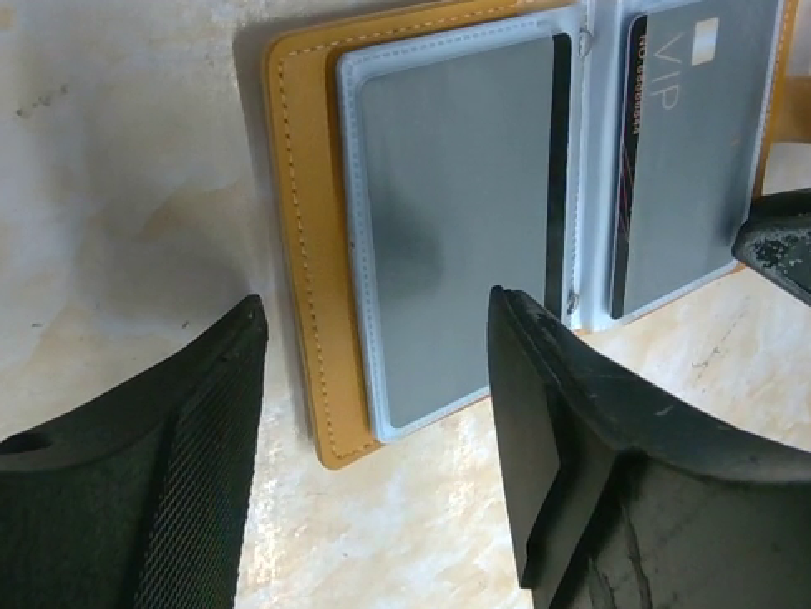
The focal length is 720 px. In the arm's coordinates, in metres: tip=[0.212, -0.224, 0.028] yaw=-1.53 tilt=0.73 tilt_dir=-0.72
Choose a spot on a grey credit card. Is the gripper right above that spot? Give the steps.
Grey credit card: pixel (699, 57)
Spot straight below the gripper: (373, 298)
Gap right in the image ≈ 0.093 m
Gap up in the image ≈ 0.044 m
Image right, in the arm's axes = (cos(yaw), sin(yaw)) = (cos(-1.53), sin(-1.53)) = (0.041, -0.999)
Image up, in the arm's axes = (-sin(yaw), cos(yaw)) = (0.999, 0.041)
Move = gap right * image right + gap up * image up = 0.093 * (0.041, -0.999) + 0.044 * (0.999, 0.041) = (0.048, -0.091) m
Goal = tip + move = (0.212, -0.224) + (0.048, -0.091) = (0.260, -0.315) m
Distance to move = sqrt(0.048^2 + (-0.091)^2) = 0.103 m
Lined up (within 0.02 m)? 0.103 >= 0.02, so no
